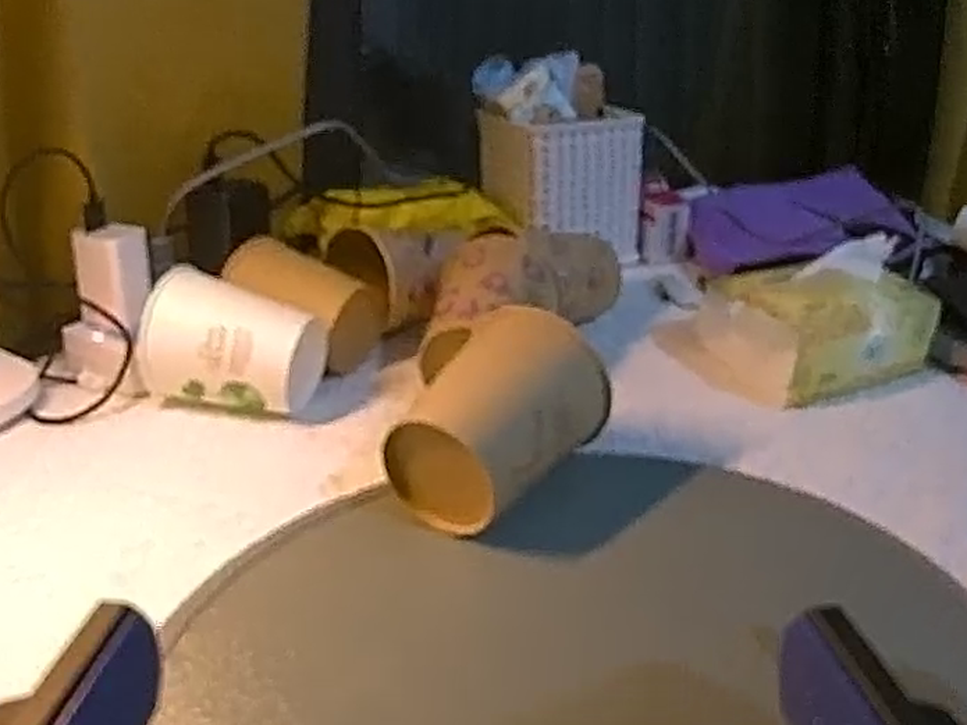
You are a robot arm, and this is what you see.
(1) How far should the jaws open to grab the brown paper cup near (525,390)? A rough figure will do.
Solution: 6 cm.
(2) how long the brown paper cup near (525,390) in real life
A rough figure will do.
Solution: 10 cm.
